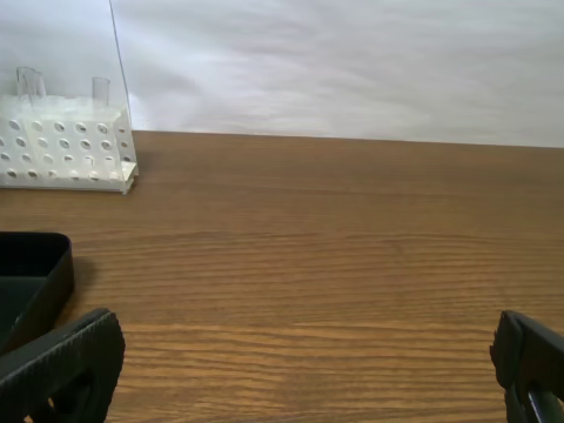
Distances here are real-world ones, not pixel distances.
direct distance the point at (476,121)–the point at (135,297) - 57.4 centimetres.
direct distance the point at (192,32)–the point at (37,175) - 27.2 centimetres.
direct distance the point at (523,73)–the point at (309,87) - 33.3 centimetres.
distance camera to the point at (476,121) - 61.4 centimetres.
